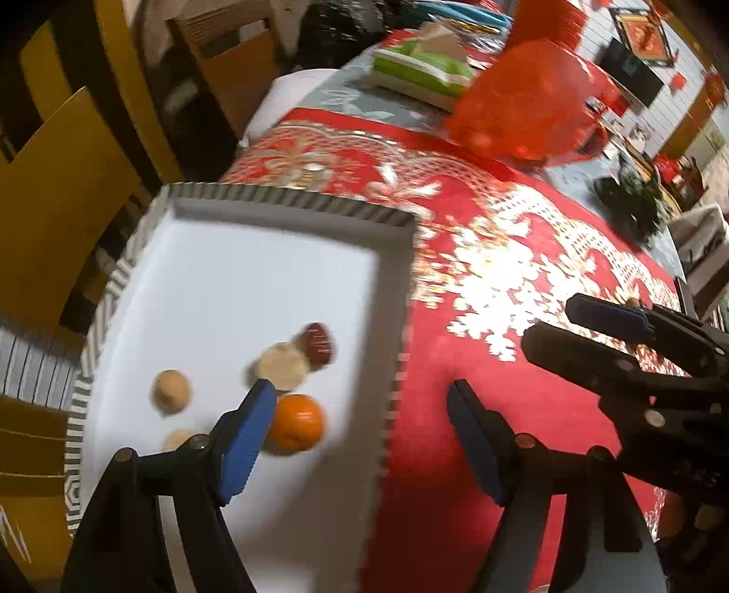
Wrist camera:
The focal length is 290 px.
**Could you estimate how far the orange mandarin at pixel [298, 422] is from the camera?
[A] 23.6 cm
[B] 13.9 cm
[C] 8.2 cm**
B

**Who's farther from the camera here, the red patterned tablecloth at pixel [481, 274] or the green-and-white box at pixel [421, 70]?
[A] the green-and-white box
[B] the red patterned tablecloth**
A

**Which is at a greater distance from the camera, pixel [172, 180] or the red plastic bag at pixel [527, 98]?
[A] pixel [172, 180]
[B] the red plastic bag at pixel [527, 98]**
A

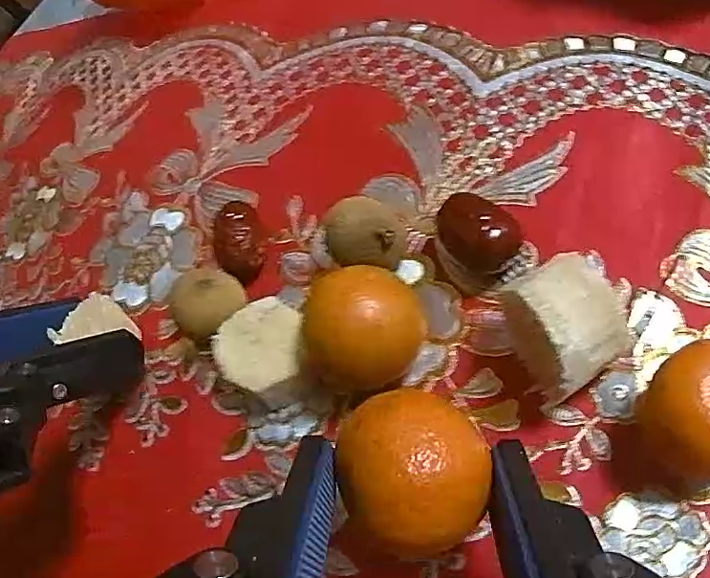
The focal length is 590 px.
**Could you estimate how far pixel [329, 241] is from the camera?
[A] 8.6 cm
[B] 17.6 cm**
B

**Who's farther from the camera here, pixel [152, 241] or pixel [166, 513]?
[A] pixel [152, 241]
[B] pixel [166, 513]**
A

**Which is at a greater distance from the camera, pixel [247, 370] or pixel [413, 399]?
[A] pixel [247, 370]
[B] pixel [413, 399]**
A

